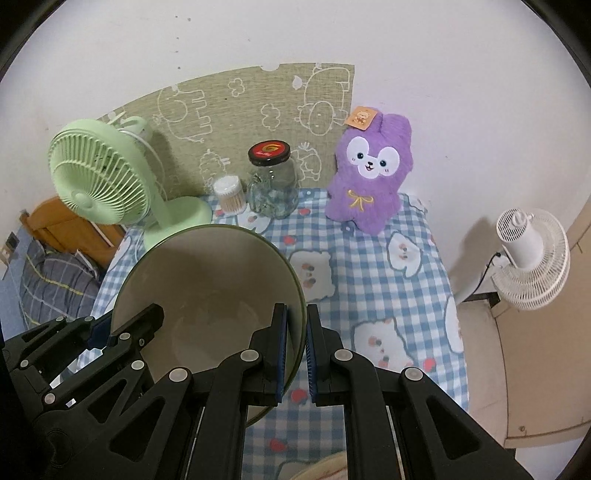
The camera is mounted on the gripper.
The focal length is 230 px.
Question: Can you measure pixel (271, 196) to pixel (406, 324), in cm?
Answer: Approximately 31.0 centimeters

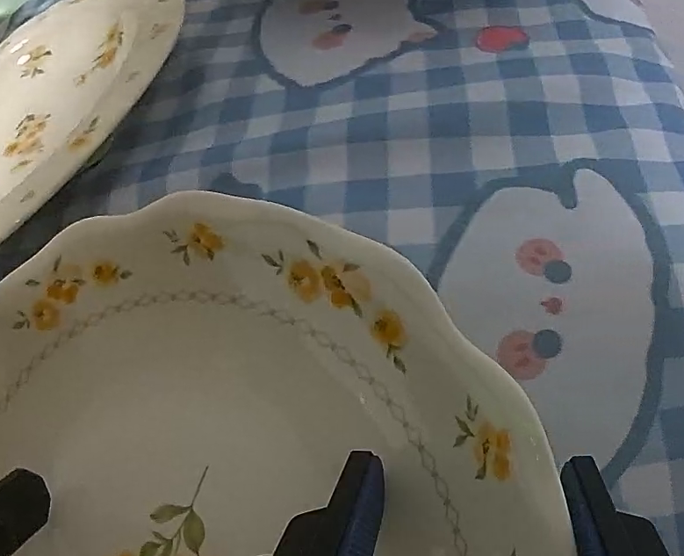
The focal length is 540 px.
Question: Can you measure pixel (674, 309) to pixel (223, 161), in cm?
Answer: Approximately 16.8 centimeters

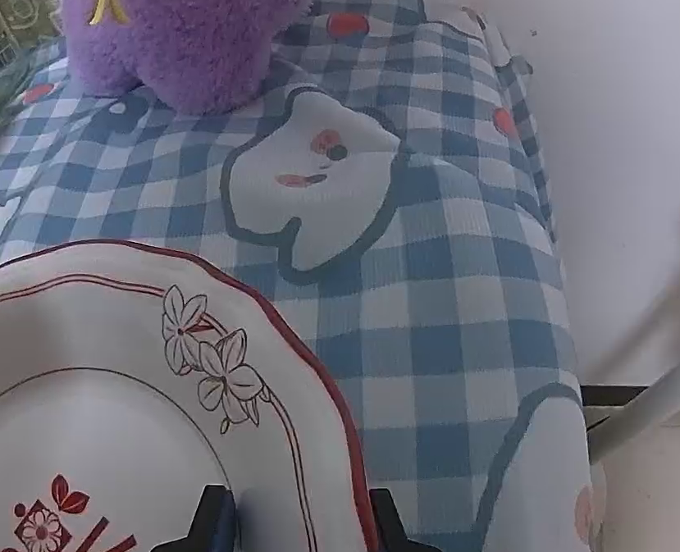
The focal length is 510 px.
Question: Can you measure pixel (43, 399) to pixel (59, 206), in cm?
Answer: Approximately 9.4 centimeters

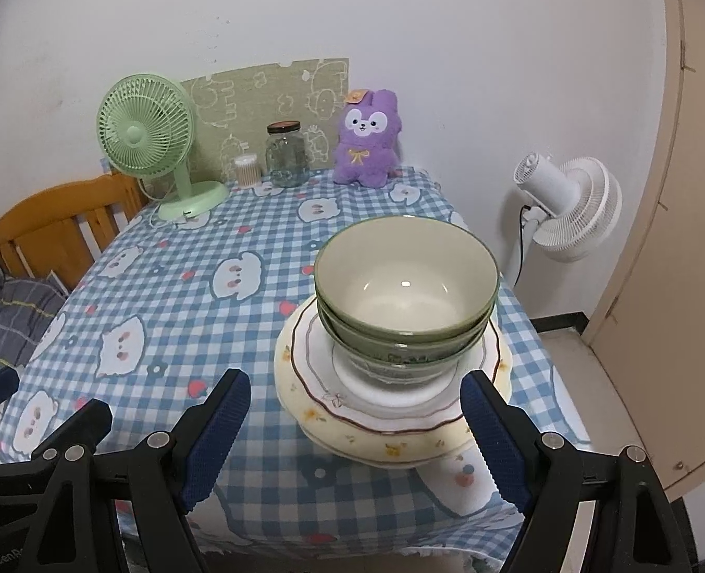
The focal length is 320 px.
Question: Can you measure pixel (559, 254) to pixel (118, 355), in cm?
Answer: Approximately 85.5 centimeters

